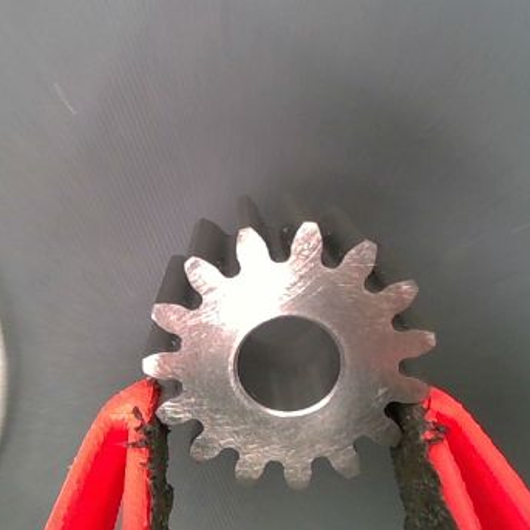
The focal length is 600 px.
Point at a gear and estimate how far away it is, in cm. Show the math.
Pixel: (302, 286)
Endpoints: (271, 460), (310, 221)
Size in pixels = sqrt((310 - 271)^2 + (460 - 221)^2) = 242 px
True size ≈ 3.5 cm
Depth = focal length * true size / size in pixels = 600 * 3.5 / 242 = 8.7 cm
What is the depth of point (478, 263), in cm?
14.8
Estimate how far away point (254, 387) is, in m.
0.09
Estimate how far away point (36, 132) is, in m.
0.14
